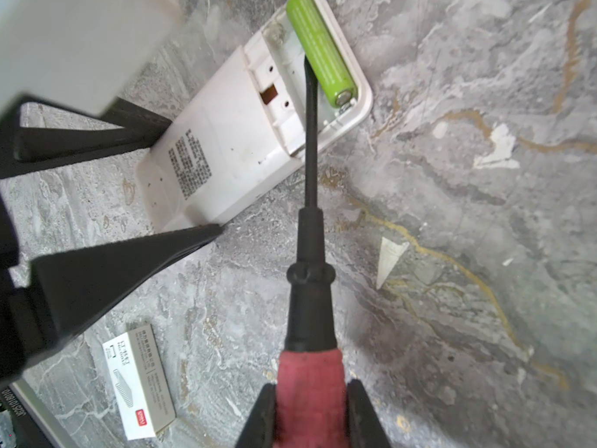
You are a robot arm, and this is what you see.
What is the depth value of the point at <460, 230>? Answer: approximately 3.8 inches
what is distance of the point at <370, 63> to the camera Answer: approximately 4.4 inches
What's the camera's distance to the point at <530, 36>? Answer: approximately 3.4 inches
